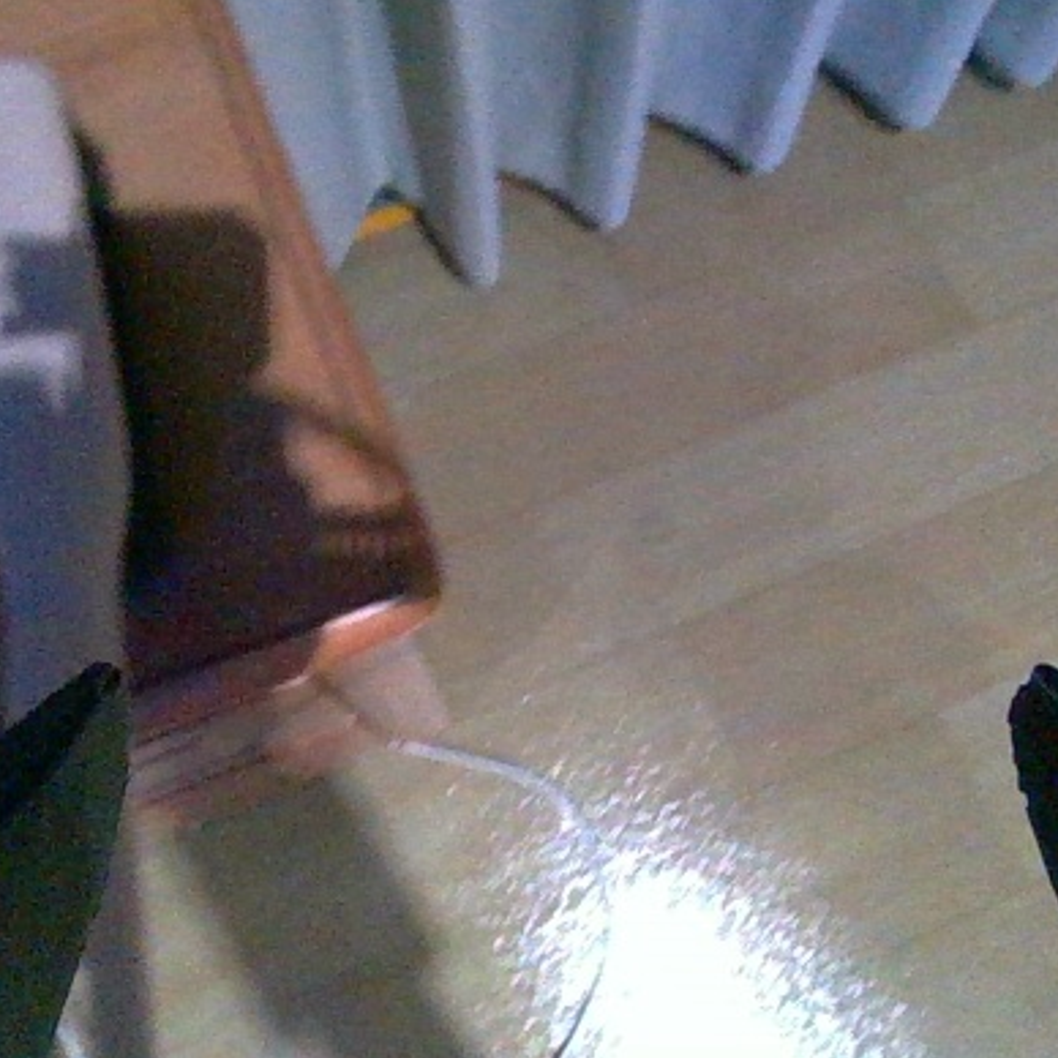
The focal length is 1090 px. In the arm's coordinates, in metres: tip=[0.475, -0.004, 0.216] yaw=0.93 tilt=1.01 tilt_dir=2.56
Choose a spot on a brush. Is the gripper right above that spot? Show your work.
Brush: pixel (23, 399)
Where the gripper would land: (570, 984)
Error right in the picture: about -0.129 m
Error up in the picture: about 0.108 m
Picture right, in the arm's axes = (cos(yaw), sin(yaw)) = (cos(0.93), sin(0.93)) = (0.598, 0.802)
Picture up, in the arm's axes = (-sin(yaw), cos(yaw)) = (-0.802, 0.598)
Move = error right * picture right + error up * picture up = -0.129 * (0.598, 0.802) + 0.108 * (-0.802, 0.598) = (-0.164, -0.039) m
New position = tip + move = (0.475, -0.004) + (-0.164, -0.039) = (0.311, -0.043) m
Distance to move = sqrt((-0.164)^2 + (-0.039)^2) = 0.169 m
Lined up (within 0.02 m)? 0.169 >= 0.02, so no
